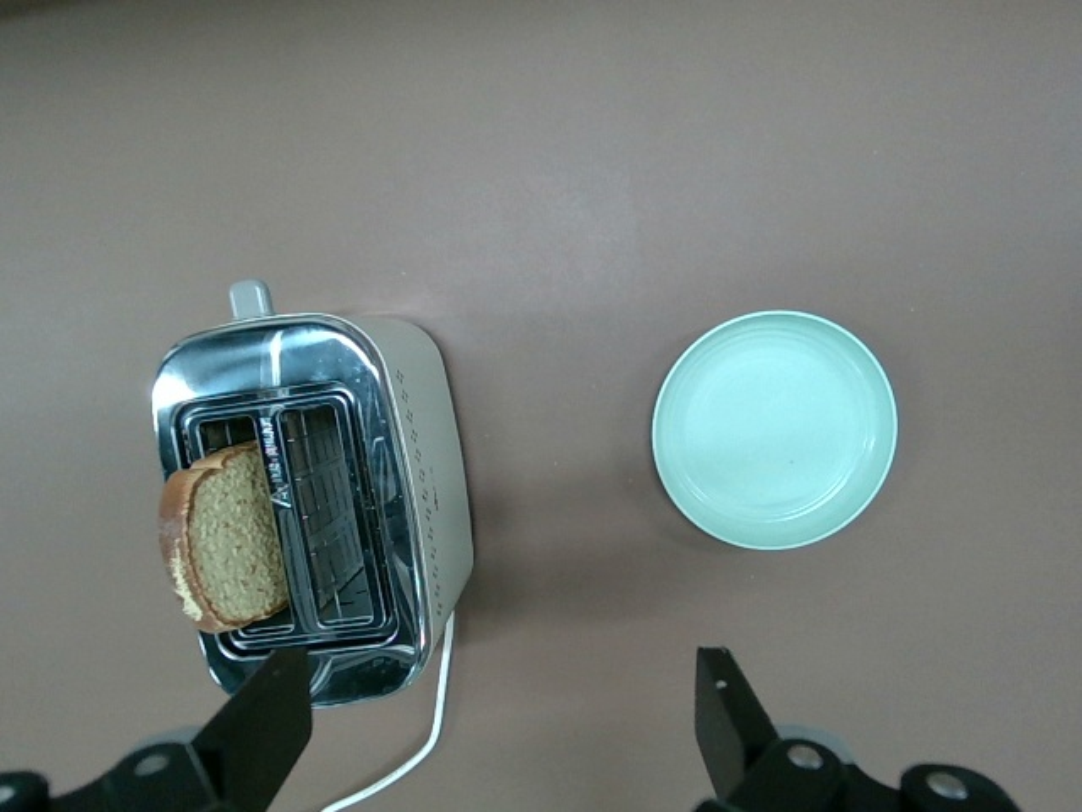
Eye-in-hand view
The slice @ (229, 540) doesn't move. Which way, right or left, does the toaster @ (415, 491) need to travel in the image to reach it? left
Does the slice @ (229, 540) measure more than 6 inches in width? No.
